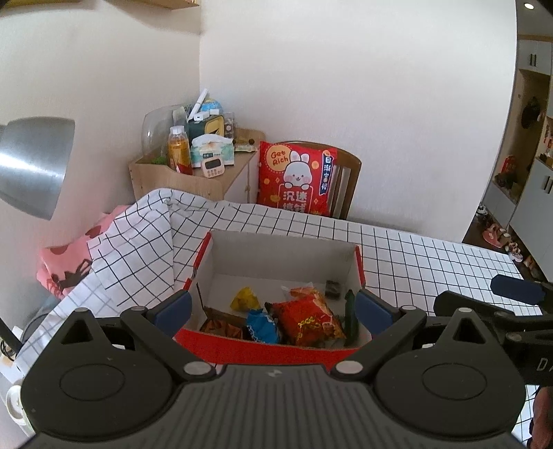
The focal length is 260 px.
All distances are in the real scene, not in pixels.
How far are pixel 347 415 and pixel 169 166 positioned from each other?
0.814m

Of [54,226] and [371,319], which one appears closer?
[371,319]

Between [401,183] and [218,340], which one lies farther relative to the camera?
[401,183]

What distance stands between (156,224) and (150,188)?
0.239 m

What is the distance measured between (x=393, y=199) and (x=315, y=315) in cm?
111.2

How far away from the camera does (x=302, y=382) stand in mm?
55

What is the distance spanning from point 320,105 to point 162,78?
0.691 metres

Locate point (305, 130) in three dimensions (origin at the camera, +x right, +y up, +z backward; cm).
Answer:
(14.8, 47.5, -115.5)

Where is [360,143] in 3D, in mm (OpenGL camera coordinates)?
(412, 413, -1136)

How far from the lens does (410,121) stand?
1.014 m

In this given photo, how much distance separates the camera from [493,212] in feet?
7.031

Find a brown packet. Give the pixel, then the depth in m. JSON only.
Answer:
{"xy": [219, 325], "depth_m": 0.368}

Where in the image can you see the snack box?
(273,342)

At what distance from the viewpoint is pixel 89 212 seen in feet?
1.971

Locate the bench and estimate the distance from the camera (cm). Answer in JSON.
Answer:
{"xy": [415, 252], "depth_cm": 60.3}

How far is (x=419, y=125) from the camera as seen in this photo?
3.321 feet

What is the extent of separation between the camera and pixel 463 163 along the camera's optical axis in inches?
41.31

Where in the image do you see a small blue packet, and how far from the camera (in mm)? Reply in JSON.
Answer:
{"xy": [261, 326], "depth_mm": 356}

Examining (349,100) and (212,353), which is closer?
(212,353)

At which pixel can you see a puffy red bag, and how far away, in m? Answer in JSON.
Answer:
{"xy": [309, 321], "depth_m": 0.342}

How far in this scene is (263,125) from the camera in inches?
46.51

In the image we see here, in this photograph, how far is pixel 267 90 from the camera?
42.33 inches
